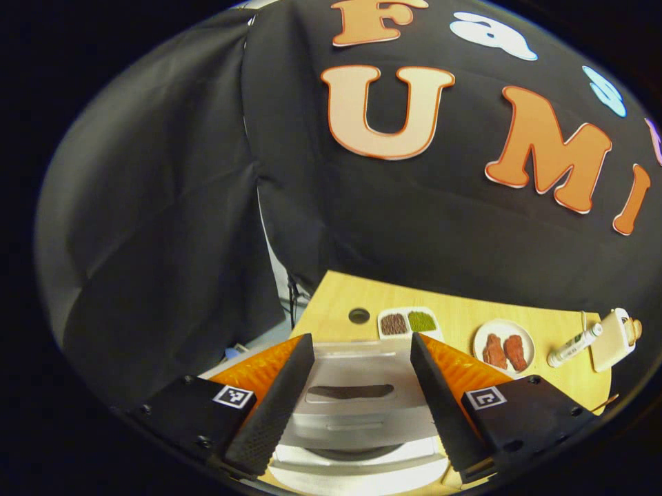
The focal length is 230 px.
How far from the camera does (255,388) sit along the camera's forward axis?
7.9 centimetres

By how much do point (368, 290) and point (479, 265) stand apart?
1.146 feet

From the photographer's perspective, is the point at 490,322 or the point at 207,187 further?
the point at 207,187

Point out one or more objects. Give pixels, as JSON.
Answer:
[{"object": "white rice cooker", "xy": [352, 413]}]

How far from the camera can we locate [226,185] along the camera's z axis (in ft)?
2.106

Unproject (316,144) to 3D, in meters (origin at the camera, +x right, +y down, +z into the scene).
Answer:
(-0.052, -0.358, 0.605)

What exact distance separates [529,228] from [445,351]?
54.5cm

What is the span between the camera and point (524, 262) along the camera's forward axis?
45.5 centimetres

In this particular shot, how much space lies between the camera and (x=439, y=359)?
0.099 meters

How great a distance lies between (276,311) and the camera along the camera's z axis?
3.856ft

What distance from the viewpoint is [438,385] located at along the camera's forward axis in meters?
0.078

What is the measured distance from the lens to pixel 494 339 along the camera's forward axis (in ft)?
1.387

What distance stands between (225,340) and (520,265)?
1.156 m

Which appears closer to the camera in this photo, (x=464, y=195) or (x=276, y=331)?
(x=464, y=195)

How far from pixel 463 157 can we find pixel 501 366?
604 millimetres

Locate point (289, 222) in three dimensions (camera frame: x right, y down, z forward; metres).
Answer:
(-0.160, -0.113, 0.837)

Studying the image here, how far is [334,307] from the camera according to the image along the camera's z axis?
55.9 cm

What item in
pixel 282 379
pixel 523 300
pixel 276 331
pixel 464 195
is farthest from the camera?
pixel 276 331
